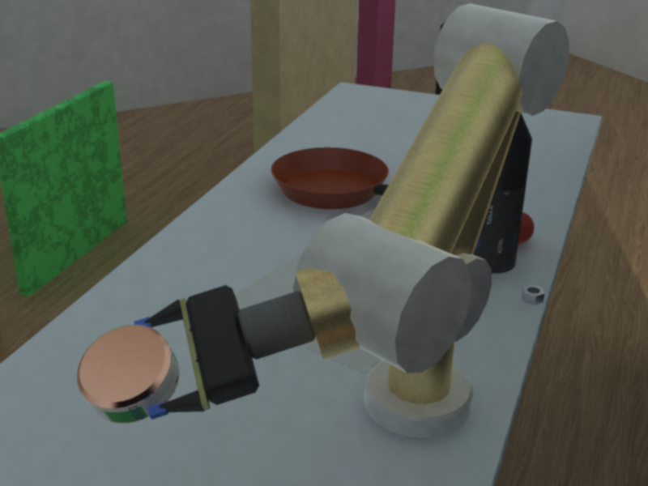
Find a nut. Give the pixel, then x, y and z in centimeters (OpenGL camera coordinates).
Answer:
(533, 294), at (33.7, -8.3, -142.0)

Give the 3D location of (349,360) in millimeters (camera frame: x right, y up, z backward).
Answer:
(37, -171, -1278)

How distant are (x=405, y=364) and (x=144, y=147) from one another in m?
3.240

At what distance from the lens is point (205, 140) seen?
391.3cm

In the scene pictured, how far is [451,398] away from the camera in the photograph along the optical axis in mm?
1150

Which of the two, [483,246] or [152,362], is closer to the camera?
[152,362]

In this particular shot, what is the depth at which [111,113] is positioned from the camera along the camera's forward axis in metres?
2.962

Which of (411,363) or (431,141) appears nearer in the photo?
(411,363)

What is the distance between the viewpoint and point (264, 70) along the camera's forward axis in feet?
9.096

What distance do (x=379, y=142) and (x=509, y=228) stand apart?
2.088 ft

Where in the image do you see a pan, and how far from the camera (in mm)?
(330, 176), 1859 mm

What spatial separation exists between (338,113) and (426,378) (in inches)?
47.79

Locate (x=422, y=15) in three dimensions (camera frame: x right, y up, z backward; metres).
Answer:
(0.538, 1.241, -4.816)

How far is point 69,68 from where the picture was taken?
4.038 meters

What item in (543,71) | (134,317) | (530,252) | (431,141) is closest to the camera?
(431,141)

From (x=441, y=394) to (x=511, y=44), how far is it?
449mm

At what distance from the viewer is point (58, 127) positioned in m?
2.704

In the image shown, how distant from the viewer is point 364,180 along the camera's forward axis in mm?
1847

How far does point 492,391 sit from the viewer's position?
4.004 feet
